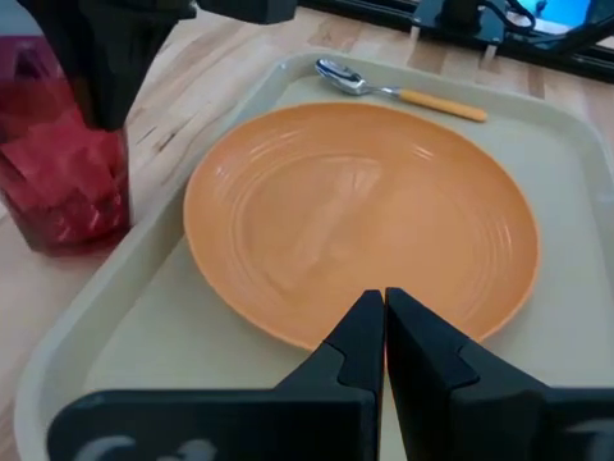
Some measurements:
Operator: In this picture, how far from the camera is the surface at (204, 73)? (in mm)
Robot: ~459 mm
Operator: Distance of the surface at (599, 176) from the lens? (in mm)
Robot: ~367 mm
Operator: The dark red cup at (41, 141) — depth? (in mm)
Robot: ~228 mm
Operator: Between the surface at (99, 370) and the dark red cup at (41, 141), how far is it? (in mm)
Robot: ~126 mm
Operator: closer one? the surface at (99, 370) / the surface at (337, 208)
Robot: the surface at (99, 370)
